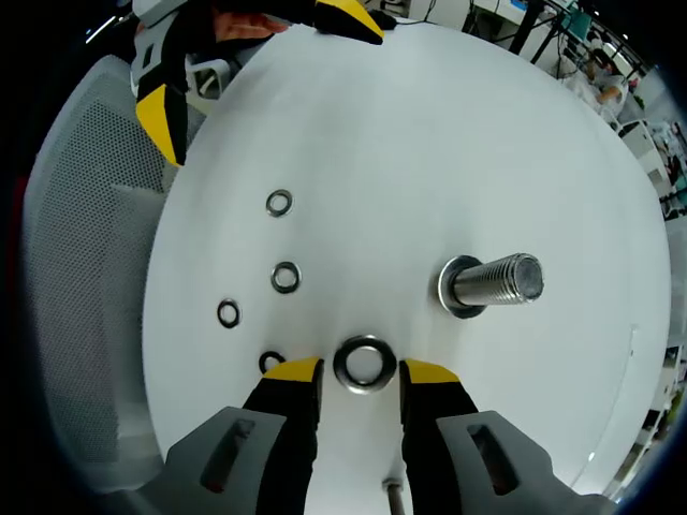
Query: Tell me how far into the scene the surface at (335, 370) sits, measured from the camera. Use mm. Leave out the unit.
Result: 119
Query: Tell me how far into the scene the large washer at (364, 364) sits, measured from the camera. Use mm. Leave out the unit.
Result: 121
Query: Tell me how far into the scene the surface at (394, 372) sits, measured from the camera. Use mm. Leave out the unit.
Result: 119
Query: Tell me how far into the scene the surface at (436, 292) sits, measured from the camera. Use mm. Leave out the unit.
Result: 127
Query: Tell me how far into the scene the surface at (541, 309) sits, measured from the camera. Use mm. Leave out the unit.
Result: 122
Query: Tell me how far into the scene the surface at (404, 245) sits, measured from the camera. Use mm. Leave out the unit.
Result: 132
